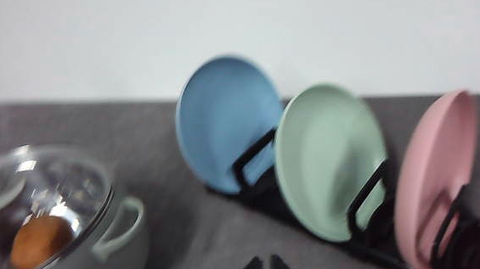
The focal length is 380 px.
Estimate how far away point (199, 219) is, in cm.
57.0
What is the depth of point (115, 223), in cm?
41.9
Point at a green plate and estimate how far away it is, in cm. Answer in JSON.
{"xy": [330, 148], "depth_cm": 50.4}
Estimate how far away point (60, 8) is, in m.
0.778
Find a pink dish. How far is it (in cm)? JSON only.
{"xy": [433, 194], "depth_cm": 46.2}
